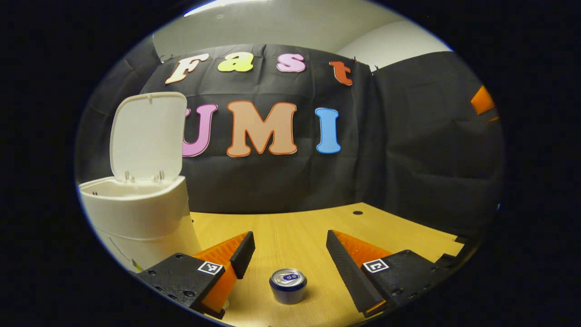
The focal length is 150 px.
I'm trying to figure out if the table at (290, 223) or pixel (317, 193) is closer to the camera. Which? The table at (290, 223).
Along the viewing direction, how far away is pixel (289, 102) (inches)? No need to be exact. 26 in.
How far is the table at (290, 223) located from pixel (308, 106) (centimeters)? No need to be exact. 65 cm.
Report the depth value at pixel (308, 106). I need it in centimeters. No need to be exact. 70 cm.
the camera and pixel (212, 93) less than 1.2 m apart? Yes.
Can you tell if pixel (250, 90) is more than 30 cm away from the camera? Yes.
